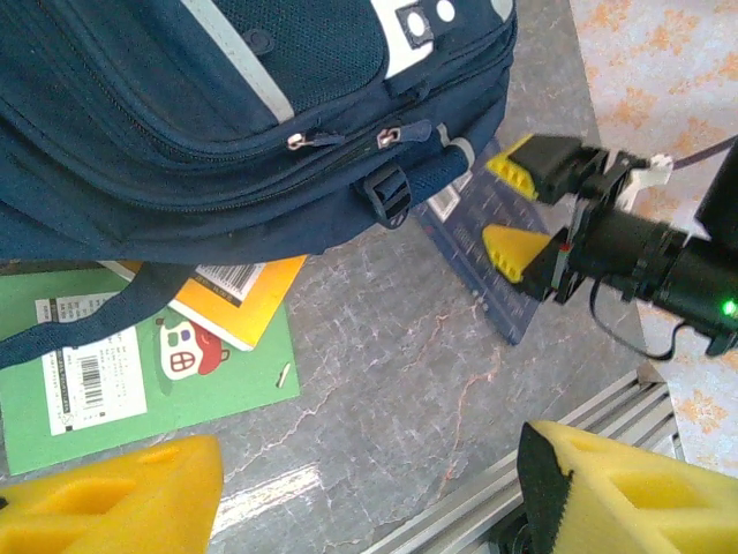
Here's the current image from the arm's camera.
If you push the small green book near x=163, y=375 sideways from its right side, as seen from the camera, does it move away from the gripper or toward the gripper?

Away from the gripper.

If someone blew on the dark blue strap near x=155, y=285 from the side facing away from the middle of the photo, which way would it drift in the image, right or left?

Right.

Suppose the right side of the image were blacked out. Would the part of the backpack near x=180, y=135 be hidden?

No.

